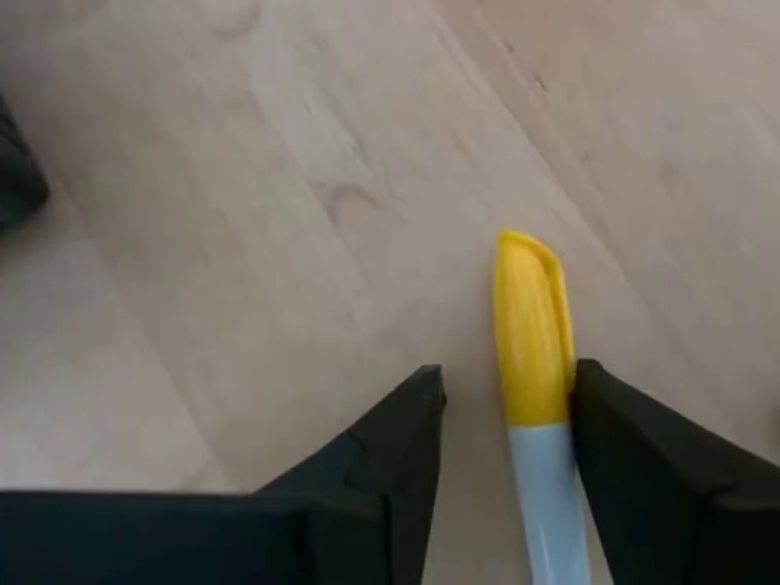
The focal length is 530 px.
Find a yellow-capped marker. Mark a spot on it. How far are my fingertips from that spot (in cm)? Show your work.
Where the fingertips would meet: at (500, 384), depth ≈ 10.9 cm
Yellow-capped marker: at (532, 351), depth ≈ 9.5 cm
Forward = object depth - fingertip depth = 9.5 - 10.9 = -1.4 cm
Right of the fingertips ≈ 0.4 cm
Down from the fingertips ≈ -0.8 cm
Total distance = √(forward² + right² + down²) = √((-1.4)² + 0.4² + (-0.8)²) = 1.7 cm
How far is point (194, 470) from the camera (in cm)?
10.3
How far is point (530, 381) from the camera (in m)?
0.10
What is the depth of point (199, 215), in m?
0.10
